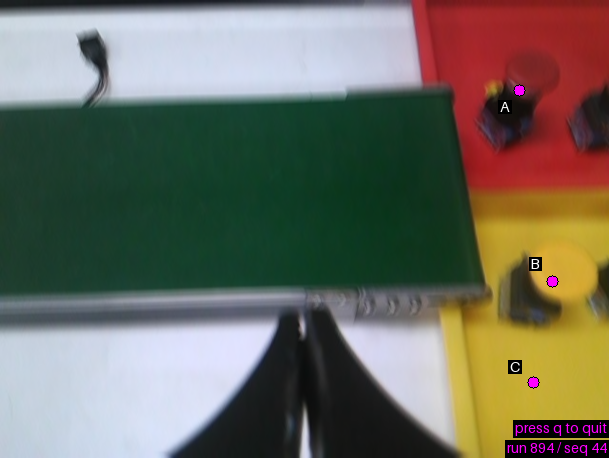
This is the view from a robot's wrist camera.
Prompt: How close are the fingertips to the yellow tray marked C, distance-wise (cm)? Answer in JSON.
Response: {"estimate_cm": 27.0}

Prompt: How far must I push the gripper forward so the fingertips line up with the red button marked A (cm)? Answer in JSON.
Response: {"estimate_cm": 25.8}

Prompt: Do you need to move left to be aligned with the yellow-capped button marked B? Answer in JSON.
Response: {"estimate": false}

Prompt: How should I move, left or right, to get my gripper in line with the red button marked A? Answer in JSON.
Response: {"estimate": "right"}

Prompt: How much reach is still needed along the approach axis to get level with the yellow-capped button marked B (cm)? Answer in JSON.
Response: {"estimate_cm": 14.8}

